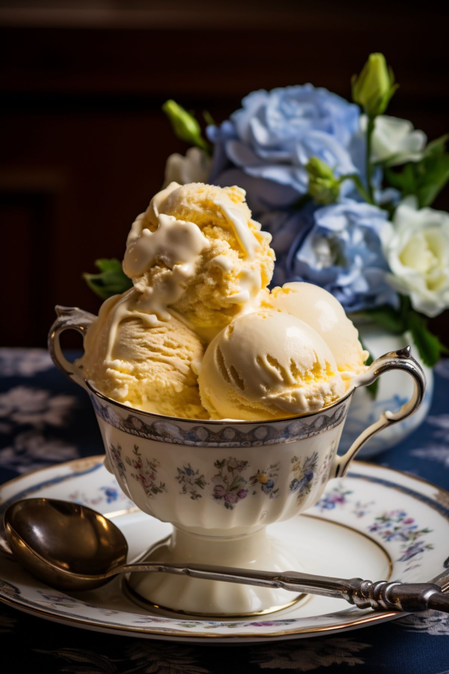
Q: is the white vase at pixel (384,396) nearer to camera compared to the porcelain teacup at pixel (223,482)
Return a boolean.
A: False
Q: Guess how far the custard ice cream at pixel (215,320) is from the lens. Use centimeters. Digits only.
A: 43.6
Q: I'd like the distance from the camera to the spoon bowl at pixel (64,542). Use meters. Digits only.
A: 0.449
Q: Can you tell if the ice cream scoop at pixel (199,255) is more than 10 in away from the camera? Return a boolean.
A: True
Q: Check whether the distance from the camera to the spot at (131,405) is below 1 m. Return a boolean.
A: True
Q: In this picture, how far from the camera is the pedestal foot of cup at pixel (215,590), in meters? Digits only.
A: 0.433
